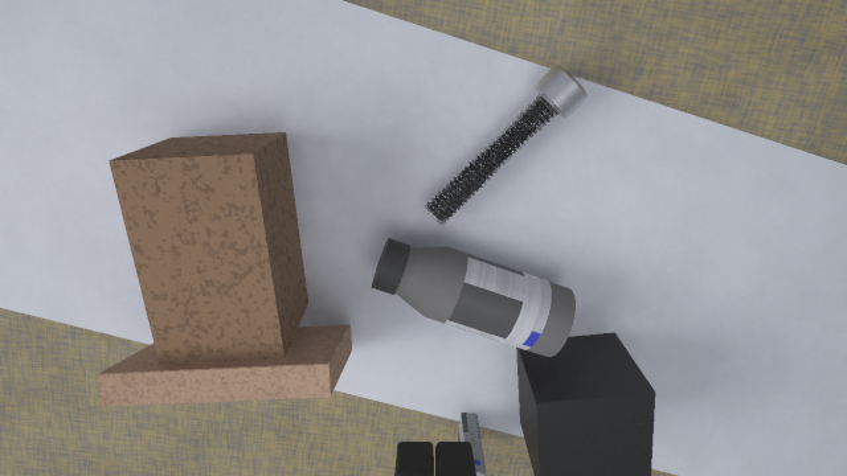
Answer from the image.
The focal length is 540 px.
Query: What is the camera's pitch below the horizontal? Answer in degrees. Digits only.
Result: 70
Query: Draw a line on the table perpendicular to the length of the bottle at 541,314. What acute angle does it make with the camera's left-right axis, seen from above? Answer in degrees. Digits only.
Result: 68
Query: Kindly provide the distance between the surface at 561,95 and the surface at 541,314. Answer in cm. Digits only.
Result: 11.6
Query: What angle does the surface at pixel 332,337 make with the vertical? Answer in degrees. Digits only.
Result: 15
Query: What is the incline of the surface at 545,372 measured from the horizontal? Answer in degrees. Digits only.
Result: 90
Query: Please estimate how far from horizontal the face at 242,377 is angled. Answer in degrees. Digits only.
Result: 15
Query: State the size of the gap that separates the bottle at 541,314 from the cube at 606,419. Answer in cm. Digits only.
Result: 0.5
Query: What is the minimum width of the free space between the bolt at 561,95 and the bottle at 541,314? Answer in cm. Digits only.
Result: 1.2
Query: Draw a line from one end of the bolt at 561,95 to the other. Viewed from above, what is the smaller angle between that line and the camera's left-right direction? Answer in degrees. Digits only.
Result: 46
